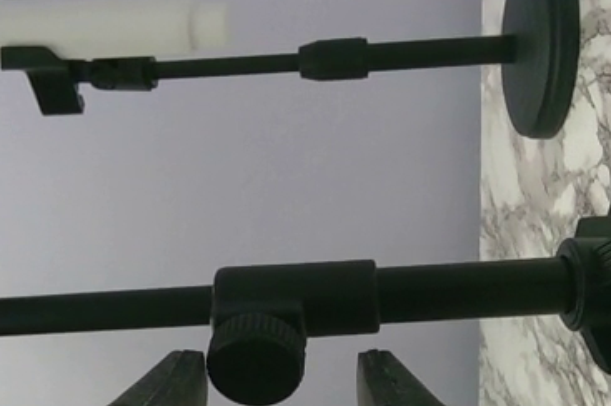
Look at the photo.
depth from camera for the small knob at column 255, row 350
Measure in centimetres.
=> 14.1
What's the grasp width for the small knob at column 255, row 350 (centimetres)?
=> 2.1
